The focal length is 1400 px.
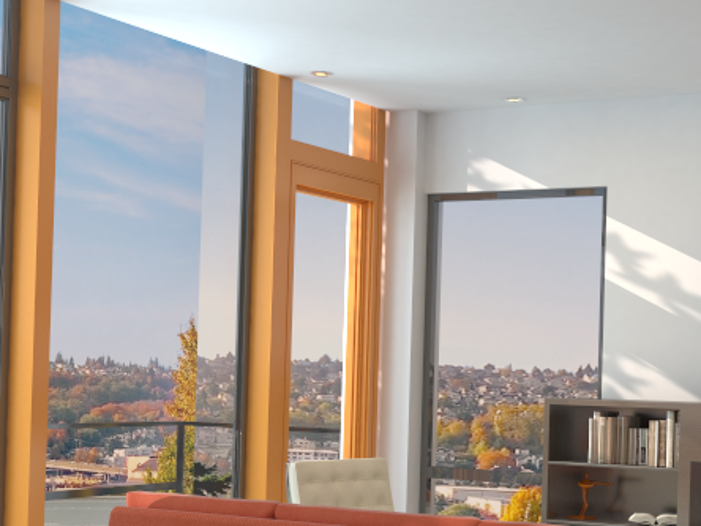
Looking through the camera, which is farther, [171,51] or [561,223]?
[561,223]

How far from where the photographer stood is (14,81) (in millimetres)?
7420

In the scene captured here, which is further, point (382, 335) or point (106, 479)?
point (382, 335)

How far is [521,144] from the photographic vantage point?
9.62 metres

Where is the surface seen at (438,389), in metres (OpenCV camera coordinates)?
(0.62, 0.90, 9.91)

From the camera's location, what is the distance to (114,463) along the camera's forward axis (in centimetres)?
798

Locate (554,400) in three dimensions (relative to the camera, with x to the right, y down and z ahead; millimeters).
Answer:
(1264, 849, 8569)

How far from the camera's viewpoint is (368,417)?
9.79 metres

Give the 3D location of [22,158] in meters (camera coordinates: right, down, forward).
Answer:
(-1.65, -0.52, 7.38)

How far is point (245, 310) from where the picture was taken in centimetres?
893

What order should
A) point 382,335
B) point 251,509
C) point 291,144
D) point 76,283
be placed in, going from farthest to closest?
1. point 382,335
2. point 291,144
3. point 76,283
4. point 251,509

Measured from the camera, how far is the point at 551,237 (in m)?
9.52

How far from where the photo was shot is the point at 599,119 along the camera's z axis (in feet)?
30.6

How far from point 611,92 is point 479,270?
1.60 meters

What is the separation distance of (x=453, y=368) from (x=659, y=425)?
1.98 metres

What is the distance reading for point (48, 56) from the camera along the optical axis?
739 centimetres

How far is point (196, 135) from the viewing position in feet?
28.3

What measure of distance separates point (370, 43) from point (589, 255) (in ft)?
7.56

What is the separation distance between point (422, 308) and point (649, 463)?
2328 mm

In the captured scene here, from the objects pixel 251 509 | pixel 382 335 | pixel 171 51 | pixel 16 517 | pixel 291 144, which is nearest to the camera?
pixel 251 509

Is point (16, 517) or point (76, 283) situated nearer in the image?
point (16, 517)

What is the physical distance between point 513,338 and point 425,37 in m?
2.61

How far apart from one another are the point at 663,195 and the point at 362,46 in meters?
2.29
